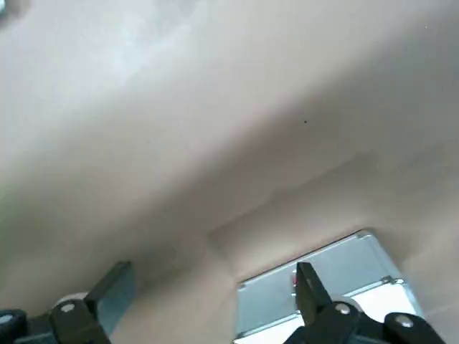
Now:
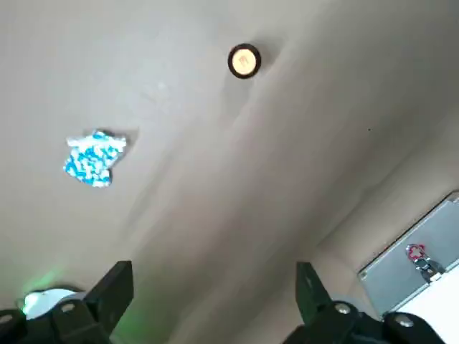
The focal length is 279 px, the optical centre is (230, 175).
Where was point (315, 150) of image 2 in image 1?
[238, 121]
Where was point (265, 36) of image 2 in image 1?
out of view
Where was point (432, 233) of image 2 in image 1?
[326, 263]
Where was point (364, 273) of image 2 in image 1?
[244, 285]
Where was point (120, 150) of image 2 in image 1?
out of view
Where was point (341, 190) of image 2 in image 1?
[251, 182]
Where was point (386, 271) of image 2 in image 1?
[265, 289]
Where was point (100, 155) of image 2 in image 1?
out of view
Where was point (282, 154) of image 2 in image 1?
[200, 111]
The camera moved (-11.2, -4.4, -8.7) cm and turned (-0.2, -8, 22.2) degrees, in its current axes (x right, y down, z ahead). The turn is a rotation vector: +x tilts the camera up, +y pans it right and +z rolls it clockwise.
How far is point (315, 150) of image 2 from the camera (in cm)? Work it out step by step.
Match in image 1: (238, 121)
Lens distortion: small
With the camera's turn undone = (238, 121) rotated by (0.2, 8, -22.2) degrees = (255, 113)
Disparity in x = 255 - 315 = -60 px
Pixels from centre = 255 - 230 = 25 px
Depth = (focal length * move right - pixels from centre * move ahead) / disparity = (279 * (-11.2) - 25 * (-8.7)) / (-60) = (-3124.8 - (-217.5)) / (-60) = -2907.3 / (-60) = 48.5 cm
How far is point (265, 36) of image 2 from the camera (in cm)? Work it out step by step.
Match in image 1: out of view, so can't triangulate
Depth: about 41.7 cm
